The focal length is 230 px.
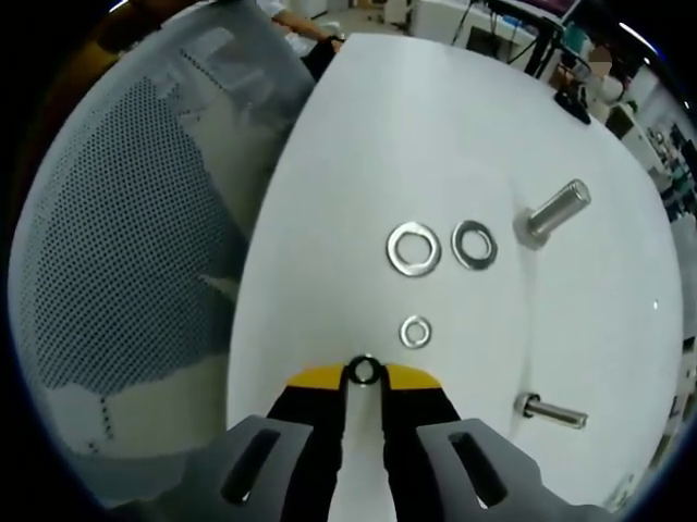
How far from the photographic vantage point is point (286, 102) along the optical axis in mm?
209

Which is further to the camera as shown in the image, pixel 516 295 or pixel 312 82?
pixel 312 82

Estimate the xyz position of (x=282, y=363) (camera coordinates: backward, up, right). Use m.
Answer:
(-0.124, -0.059, -0.044)

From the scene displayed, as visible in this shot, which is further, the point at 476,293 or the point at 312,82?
the point at 312,82

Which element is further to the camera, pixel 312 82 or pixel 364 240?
pixel 312 82

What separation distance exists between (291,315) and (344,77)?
0.881 feet

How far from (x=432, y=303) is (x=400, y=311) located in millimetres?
21

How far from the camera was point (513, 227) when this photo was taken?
0.481ft

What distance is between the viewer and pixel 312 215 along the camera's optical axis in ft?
0.496

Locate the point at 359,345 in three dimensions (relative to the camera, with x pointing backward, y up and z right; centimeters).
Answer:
(-12.7, -4.6, 0.2)

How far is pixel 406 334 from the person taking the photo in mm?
128

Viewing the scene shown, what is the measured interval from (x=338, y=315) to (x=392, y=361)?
0.041 m

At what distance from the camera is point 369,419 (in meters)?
0.113

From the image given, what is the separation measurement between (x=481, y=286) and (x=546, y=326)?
0.068 m

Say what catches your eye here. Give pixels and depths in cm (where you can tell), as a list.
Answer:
- loose small washer [415,330]: 12.8 cm
- grey mesh chair [131,238]

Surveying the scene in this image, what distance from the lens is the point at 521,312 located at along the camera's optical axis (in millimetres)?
128

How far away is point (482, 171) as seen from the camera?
0.532ft

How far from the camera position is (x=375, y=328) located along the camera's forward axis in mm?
129
